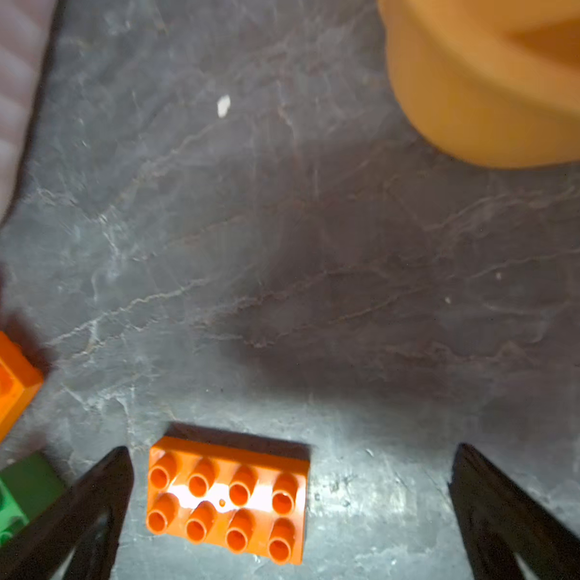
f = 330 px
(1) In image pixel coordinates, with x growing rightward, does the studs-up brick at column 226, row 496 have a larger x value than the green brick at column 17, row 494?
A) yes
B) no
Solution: A
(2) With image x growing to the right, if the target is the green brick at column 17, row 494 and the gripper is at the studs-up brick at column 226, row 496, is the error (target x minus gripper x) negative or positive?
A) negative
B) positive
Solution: A
